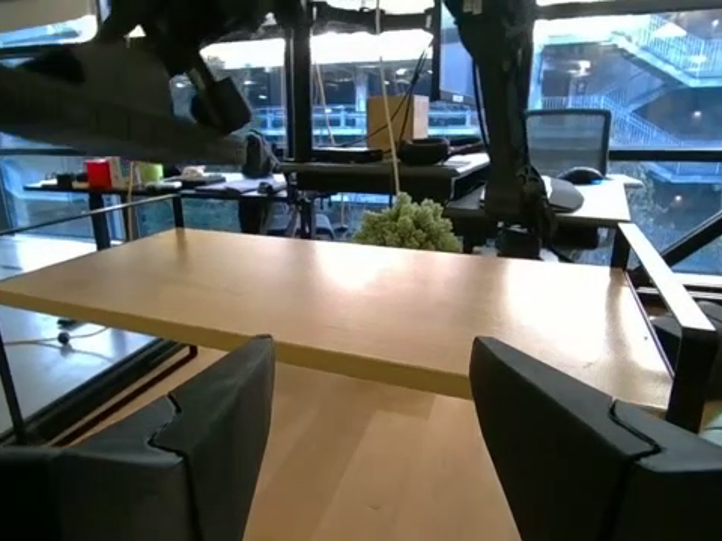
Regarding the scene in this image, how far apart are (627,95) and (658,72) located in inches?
6.62

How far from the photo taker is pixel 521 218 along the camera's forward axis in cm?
75.0

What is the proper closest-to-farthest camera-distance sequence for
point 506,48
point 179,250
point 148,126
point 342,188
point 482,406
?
point 482,406 → point 148,126 → point 179,250 → point 506,48 → point 342,188

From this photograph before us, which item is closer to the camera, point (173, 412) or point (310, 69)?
point (173, 412)

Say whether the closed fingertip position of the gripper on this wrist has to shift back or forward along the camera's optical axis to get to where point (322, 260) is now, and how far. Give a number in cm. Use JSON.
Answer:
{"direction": "forward", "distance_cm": 27.6}

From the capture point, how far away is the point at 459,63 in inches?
39.91

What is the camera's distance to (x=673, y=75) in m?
2.712

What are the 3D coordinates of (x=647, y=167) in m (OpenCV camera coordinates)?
(1.660, -0.598, 2.920)

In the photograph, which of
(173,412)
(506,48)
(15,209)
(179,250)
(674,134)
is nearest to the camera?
(173,412)

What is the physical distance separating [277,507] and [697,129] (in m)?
3.227

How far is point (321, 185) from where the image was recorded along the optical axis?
1.223m

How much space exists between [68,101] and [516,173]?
0.581 meters

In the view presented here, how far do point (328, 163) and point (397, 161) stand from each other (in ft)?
0.634

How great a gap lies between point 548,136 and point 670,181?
0.835 m

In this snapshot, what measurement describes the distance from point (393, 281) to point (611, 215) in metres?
0.812

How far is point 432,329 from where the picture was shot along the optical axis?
25.8 centimetres

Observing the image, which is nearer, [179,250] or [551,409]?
[551,409]

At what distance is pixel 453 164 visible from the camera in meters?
1.130

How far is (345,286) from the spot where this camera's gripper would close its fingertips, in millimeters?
218

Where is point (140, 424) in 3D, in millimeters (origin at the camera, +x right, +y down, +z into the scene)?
(-30, 21, 63)

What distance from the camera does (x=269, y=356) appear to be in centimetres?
9.6

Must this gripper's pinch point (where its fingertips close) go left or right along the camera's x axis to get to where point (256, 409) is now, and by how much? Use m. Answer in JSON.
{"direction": "left", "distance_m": 0.023}

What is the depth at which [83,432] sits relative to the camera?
0.396 m

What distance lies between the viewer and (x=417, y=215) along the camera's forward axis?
26.01 inches

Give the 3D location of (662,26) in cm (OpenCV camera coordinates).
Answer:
(158.4, -128.8, 265.4)

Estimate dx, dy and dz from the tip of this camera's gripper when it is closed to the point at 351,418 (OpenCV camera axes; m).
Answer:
(-0.013, 0.110, 0.318)

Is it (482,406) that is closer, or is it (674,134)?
(482,406)
